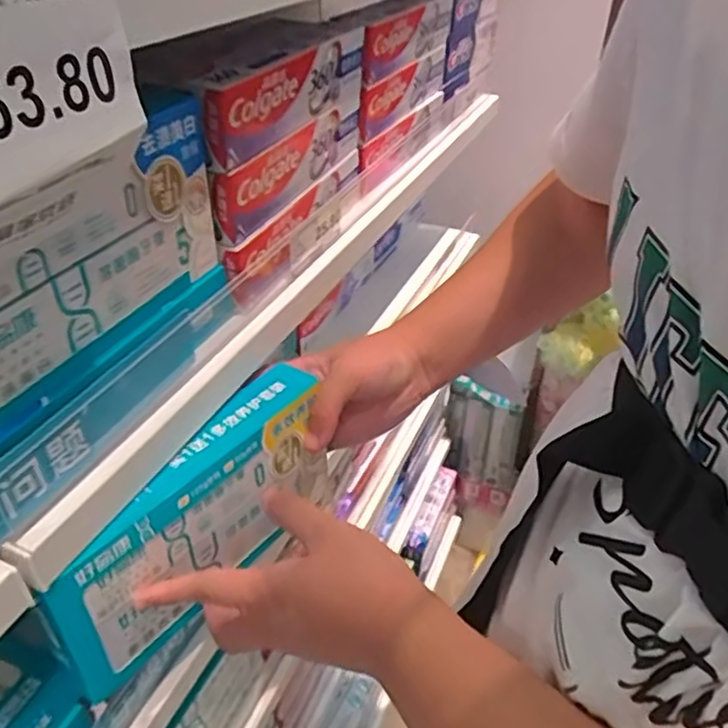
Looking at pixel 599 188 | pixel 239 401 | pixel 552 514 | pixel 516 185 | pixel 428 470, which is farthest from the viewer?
pixel 428 470

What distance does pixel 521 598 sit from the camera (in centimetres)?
33.0

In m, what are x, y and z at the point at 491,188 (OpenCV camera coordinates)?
(0.205, -0.283, 1.053)

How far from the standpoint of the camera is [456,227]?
1.073m

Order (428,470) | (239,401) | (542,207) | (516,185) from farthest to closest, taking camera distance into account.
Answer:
1. (428,470)
2. (516,185)
3. (542,207)
4. (239,401)

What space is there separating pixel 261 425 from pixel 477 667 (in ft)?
0.688

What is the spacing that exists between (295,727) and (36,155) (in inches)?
33.88

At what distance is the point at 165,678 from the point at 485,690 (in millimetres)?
305

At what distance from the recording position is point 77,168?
10.25 inches

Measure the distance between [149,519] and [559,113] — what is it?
899 millimetres

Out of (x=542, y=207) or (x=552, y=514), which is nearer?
(x=552, y=514)

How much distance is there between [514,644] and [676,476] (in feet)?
0.426

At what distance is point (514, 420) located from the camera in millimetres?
1356

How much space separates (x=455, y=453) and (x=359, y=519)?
0.588 metres

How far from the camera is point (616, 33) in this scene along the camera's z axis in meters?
0.368

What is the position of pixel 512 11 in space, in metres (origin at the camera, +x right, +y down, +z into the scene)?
(0.206, -0.486, 0.899)

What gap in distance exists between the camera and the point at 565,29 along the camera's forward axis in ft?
3.097

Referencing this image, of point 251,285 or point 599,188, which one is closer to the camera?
point 599,188

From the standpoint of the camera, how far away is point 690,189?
24.7 centimetres

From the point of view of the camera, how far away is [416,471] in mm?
1244

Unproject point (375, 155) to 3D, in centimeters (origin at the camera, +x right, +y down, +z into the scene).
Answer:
(1.2, -20.8, 65.0)

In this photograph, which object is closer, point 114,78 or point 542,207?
point 114,78

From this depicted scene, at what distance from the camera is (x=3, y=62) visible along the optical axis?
0.221 m
